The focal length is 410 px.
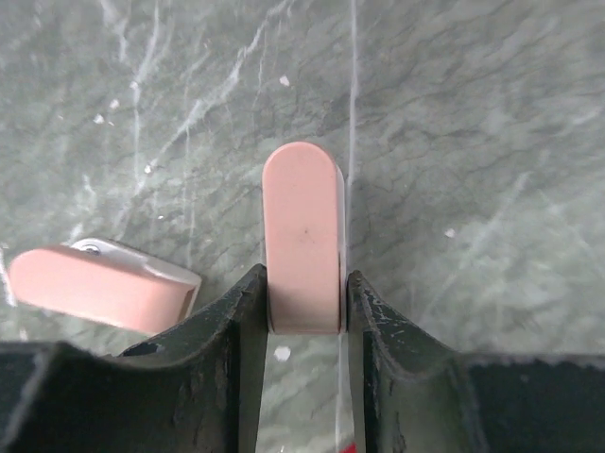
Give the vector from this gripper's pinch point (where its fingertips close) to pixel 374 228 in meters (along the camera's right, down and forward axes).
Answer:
(0.032, -0.017, 0.043)

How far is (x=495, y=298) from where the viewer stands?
0.186 metres

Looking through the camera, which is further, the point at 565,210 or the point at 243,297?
the point at 565,210

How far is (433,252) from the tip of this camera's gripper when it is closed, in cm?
7.2

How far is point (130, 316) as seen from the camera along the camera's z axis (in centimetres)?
16.6

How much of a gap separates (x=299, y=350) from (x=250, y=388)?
91mm

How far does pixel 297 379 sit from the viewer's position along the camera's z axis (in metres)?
0.193

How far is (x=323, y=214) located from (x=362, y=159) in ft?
0.283

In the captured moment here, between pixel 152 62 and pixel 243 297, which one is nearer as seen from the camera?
pixel 243 297

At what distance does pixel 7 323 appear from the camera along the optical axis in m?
0.206

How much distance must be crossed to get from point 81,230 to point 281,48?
0.132m

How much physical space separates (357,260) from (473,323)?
0.202 ft

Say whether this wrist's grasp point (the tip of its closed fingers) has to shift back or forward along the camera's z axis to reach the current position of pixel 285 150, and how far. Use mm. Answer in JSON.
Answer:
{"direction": "back", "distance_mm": 34}

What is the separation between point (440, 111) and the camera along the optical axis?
0.632ft

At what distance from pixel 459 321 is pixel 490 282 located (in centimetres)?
2.3

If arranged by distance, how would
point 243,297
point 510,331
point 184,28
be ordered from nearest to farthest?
point 243,297
point 510,331
point 184,28

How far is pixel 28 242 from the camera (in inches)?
8.14

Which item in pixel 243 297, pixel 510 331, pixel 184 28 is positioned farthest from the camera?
pixel 184 28

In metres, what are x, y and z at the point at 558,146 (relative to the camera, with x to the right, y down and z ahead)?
(0.123, -0.038, 0.187)

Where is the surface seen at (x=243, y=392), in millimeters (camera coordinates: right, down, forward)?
(-13, 38, 94)

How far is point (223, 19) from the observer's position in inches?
8.03

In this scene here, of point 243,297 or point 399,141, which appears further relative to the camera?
point 399,141

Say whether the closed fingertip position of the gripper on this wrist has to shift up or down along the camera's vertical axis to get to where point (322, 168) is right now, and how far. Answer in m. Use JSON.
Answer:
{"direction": "up", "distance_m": 0.035}

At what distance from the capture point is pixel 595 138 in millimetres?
186

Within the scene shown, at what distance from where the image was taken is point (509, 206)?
0.616 ft

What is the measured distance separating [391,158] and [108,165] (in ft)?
0.454

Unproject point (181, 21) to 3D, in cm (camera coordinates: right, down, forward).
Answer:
(-5.9, -10.2, 20.6)
